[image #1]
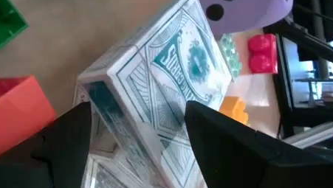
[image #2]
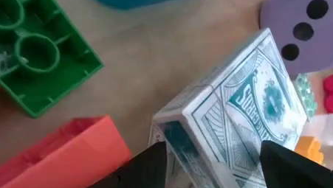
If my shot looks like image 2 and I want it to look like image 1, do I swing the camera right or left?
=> Right.
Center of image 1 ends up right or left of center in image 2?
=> Right.
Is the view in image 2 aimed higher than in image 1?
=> Yes.
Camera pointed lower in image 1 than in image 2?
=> Yes.
